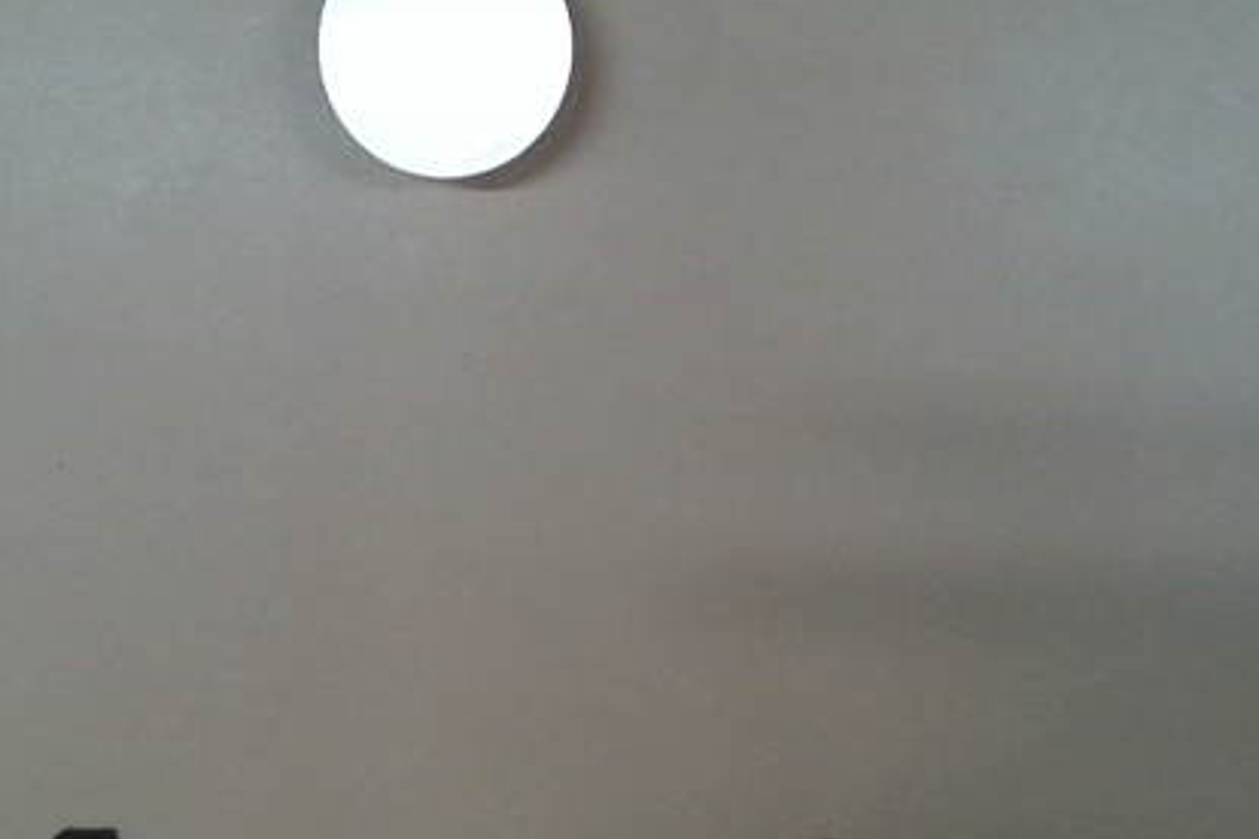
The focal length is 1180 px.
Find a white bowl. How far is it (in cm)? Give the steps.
Pixel: (445, 25)
Opposite edges: (320, 47), (570, 47)
Span in the image = 570 - 320 = 250 px
True span ≈ 12.1 cm
Distance from the camera = focal length × true span / span in the image = 1180 × 12.1 / 250 = 57.1 cm
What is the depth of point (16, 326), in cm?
62.2
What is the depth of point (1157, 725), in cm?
63.1
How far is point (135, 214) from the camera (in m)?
0.61
